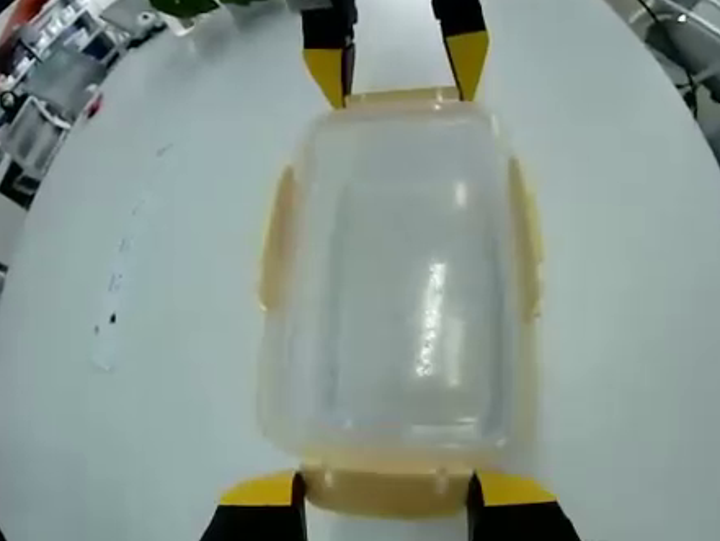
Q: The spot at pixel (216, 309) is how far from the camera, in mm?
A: The camera is 245 millimeters from the spot at pixel (216, 309).
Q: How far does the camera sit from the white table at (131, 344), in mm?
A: Roughly 261 millimeters.
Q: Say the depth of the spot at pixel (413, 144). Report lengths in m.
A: Its depth is about 0.22 meters.
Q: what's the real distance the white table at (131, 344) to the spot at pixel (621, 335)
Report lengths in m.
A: They're about 0.38 meters apart.
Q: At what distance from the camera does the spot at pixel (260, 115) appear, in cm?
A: It's about 33 centimeters away.
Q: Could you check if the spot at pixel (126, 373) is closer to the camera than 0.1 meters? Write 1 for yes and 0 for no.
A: 0
